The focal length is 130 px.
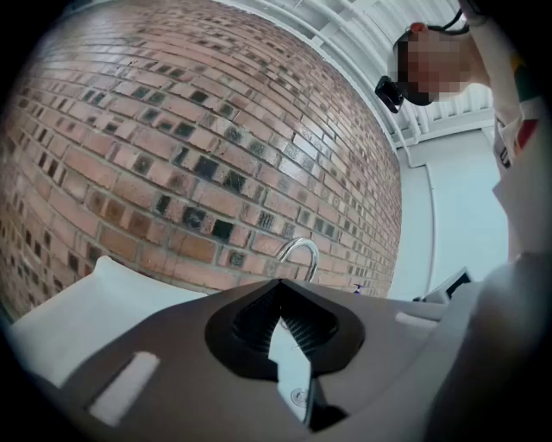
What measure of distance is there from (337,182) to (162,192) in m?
0.591

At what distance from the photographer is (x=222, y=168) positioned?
0.298 meters

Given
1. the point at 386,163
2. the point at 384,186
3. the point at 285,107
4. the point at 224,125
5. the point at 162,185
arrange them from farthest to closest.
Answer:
the point at 386,163
the point at 384,186
the point at 285,107
the point at 224,125
the point at 162,185

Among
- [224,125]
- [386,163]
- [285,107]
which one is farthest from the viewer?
[386,163]

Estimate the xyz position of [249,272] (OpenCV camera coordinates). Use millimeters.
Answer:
(-73, 144, 332)

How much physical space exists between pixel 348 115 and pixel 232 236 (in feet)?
2.998

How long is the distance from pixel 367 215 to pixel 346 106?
0.697 m

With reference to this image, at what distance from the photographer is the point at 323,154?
1.548 feet

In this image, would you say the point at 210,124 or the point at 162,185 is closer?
the point at 162,185

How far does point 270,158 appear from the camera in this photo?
1.187 feet

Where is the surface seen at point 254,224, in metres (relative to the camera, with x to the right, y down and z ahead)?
(-0.060, 0.015, 0.339)

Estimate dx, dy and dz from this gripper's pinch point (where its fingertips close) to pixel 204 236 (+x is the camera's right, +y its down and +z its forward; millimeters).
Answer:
(-175, -14, 170)

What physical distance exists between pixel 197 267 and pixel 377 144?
1354mm

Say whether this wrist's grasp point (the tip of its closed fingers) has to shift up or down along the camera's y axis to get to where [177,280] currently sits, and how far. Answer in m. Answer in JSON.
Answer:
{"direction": "down", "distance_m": 0.089}

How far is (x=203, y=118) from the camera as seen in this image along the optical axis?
0.265 metres

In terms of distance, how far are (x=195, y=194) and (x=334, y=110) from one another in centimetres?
76.5

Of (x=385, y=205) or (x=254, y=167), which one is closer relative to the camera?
(x=254, y=167)

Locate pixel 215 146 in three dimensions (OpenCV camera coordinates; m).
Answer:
(-0.155, -0.185, 0.286)

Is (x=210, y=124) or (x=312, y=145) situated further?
(x=312, y=145)

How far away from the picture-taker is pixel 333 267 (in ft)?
1.649

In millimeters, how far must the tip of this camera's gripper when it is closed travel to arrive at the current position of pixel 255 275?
262

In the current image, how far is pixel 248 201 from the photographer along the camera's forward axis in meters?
0.332

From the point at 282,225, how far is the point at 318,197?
7.19 inches

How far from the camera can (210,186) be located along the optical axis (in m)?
0.286

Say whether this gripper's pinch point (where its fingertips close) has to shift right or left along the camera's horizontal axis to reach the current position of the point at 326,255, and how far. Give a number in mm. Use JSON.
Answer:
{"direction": "right", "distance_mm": 186}

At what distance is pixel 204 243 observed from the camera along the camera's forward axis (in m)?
0.280

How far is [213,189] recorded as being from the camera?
289mm
